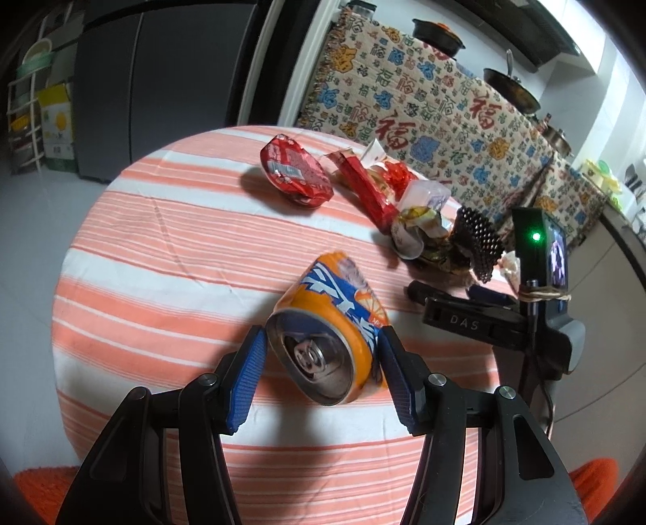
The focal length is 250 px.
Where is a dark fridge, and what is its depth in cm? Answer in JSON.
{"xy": [162, 89], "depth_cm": 49.3}
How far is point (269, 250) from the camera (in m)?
0.197
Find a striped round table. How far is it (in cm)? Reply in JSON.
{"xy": [162, 242], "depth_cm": 16.3}
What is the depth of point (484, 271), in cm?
22.5
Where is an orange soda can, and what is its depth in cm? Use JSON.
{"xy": [327, 323], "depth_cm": 9.8}
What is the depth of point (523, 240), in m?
0.128
